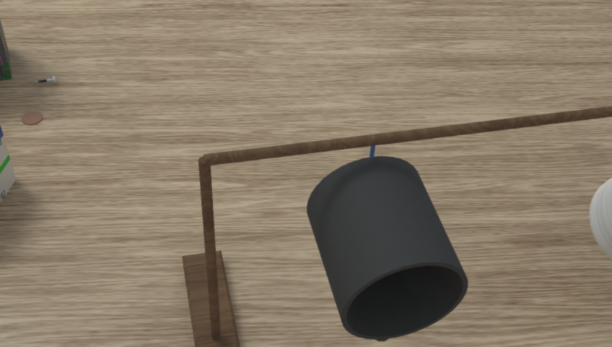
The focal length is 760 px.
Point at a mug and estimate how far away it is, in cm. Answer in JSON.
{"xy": [379, 241], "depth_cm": 40.3}
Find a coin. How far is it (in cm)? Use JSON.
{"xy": [32, 118], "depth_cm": 70.7}
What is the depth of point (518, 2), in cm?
91.0
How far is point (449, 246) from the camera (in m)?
0.415
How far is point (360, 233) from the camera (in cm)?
41.0
